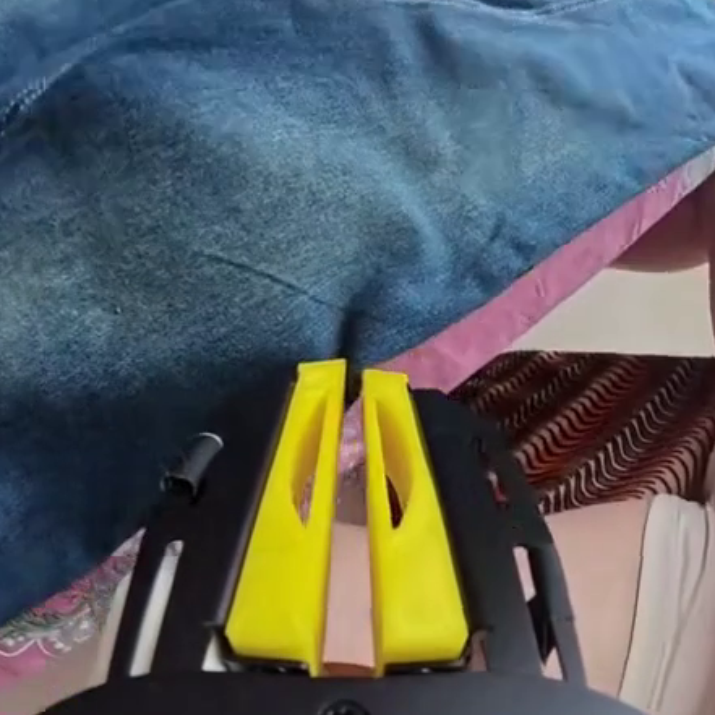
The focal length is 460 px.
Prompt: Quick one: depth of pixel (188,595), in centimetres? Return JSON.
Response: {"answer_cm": 6.4}

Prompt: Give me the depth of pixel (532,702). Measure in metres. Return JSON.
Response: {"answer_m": 0.046}

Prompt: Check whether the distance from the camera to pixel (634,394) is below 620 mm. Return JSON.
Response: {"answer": true}

